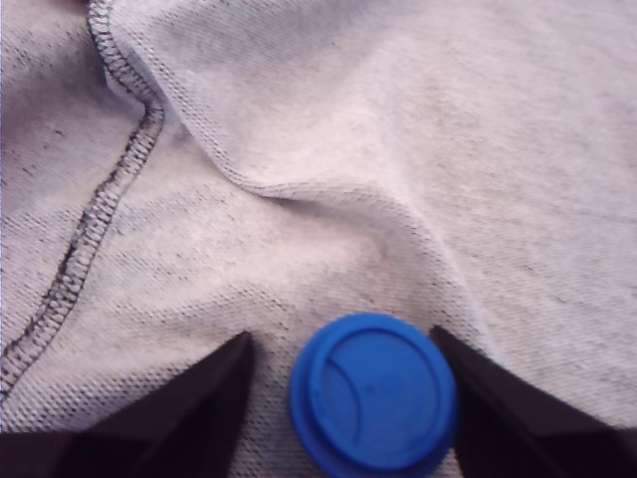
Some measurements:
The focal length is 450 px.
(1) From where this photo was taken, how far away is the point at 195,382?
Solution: 9.9 cm
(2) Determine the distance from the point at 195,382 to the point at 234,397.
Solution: 1.7 cm
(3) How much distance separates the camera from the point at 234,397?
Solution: 11.3 cm
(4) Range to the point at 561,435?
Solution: 7.1 cm
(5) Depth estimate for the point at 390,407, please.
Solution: 9.6 cm
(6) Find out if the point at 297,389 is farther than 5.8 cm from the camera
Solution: yep
